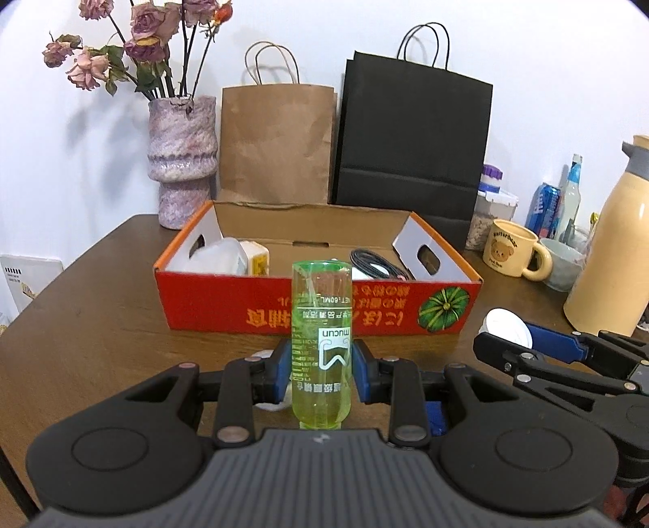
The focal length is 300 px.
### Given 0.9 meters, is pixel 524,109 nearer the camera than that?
yes

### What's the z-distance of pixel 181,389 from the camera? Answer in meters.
~0.077 meters

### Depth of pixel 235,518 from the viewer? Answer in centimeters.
~3.5 centimeters

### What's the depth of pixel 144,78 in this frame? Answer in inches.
~14.5 inches

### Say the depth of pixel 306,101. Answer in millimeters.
~463 millimeters

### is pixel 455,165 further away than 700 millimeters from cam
no

